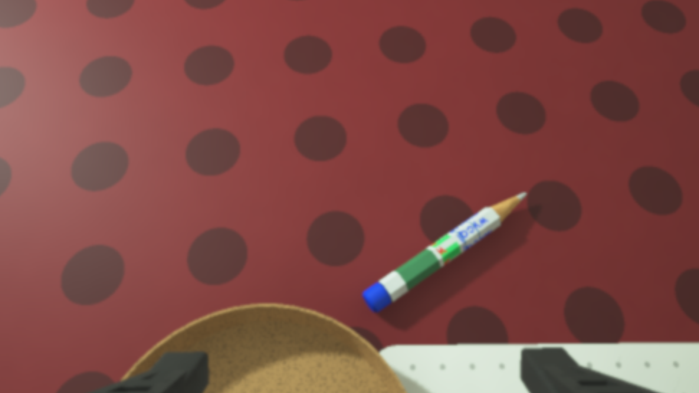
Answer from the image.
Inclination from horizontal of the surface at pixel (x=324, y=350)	0°
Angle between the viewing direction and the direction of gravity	23°
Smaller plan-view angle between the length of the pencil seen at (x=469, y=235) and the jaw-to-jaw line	34°
